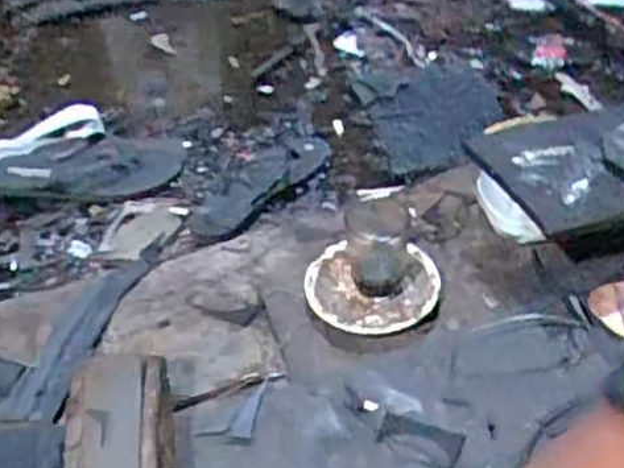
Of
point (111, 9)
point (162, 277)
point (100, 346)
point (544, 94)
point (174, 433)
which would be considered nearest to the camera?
point (174, 433)

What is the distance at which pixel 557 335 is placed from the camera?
77.3cm

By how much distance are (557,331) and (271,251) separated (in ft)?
1.076

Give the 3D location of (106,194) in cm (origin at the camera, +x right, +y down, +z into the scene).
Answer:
(-25.9, -5.0, 103.8)

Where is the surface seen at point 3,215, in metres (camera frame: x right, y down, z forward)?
(-0.379, -0.023, 1.013)

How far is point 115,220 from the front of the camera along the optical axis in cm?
102.4

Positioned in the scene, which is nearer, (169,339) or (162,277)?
(169,339)

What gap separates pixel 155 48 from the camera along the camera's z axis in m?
1.443

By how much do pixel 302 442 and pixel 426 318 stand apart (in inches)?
7.50

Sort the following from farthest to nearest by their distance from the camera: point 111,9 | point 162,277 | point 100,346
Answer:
point 111,9 > point 162,277 > point 100,346

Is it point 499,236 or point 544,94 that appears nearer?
point 499,236

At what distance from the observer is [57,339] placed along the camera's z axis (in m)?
0.837

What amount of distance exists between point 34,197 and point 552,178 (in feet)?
2.053

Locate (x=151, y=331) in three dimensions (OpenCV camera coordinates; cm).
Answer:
(-16.5, 10.0, 84.7)

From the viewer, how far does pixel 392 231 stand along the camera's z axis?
943 mm

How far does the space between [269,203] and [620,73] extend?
62.8cm

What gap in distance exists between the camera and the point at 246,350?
0.813 meters

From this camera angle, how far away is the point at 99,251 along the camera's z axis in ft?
3.228

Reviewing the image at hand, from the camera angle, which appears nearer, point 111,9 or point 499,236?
point 499,236

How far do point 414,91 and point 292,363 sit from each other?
0.604 m

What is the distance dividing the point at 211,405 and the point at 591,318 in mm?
368

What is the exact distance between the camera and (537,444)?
2.308 ft

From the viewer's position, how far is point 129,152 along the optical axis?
1085 mm
